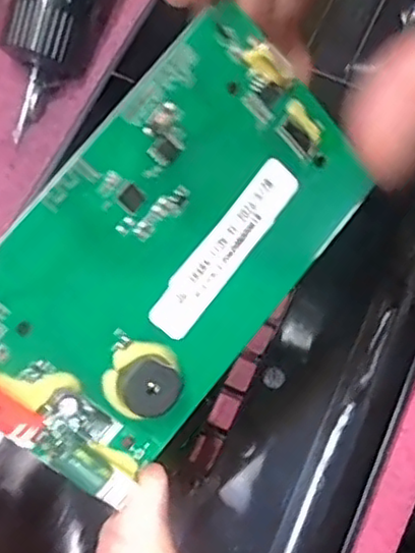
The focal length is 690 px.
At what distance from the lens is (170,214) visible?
0.524ft

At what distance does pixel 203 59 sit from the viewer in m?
0.159

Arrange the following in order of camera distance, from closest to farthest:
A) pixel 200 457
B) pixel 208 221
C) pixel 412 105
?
1. pixel 412 105
2. pixel 208 221
3. pixel 200 457

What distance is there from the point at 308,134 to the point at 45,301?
0.074m

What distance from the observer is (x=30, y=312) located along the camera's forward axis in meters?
0.152

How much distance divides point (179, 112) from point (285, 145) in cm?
2.8

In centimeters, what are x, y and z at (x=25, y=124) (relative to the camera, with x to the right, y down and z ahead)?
(-7.5, -6.3, 29.6)

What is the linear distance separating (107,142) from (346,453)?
5.57 inches

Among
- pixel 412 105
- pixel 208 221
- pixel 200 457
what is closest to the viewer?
pixel 412 105

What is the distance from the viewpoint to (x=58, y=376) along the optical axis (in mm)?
154

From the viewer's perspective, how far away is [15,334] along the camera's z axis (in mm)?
150

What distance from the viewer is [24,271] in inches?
5.93

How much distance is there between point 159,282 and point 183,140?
0.033 metres

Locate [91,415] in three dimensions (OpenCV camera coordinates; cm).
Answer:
(-2.7, 3.2, 15.8)

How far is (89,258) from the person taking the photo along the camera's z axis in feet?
0.509

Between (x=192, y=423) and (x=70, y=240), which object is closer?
(x=70, y=240)

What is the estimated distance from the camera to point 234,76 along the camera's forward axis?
16.2 centimetres

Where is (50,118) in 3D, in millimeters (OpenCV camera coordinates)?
(-66, -66, 300)

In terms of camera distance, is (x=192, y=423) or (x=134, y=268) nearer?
(x=134, y=268)

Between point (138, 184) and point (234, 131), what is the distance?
27mm

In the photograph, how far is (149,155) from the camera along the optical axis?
0.157 m

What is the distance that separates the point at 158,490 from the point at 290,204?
7.6 centimetres

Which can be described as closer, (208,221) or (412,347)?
(208,221)
